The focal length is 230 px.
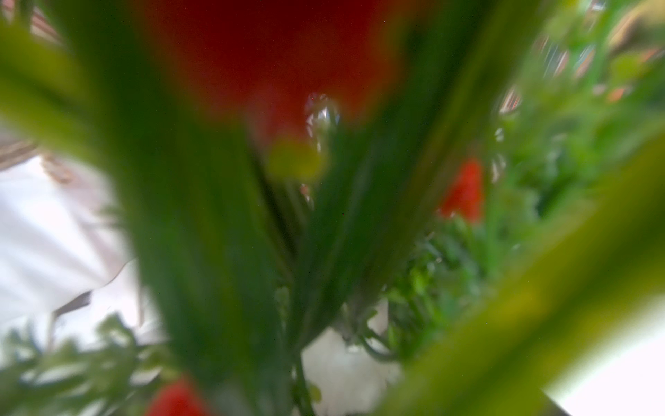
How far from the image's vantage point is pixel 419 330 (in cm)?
11.2

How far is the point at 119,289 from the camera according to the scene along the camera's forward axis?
0.120 metres

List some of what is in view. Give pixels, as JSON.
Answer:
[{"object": "red-orange potted plant", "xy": [201, 251]}]

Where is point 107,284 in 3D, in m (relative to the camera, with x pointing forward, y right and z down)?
(0.119, -0.116, 0.038)

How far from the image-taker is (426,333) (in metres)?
0.086

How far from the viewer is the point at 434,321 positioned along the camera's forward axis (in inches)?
4.30

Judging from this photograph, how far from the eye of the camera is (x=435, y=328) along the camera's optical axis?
10.8 centimetres

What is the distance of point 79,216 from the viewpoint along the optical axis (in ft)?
0.315

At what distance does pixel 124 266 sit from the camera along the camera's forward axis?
124 mm

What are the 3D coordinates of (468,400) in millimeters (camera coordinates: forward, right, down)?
(60, 35, 47)

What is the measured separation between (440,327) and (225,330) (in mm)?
93

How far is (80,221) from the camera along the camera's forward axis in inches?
3.82
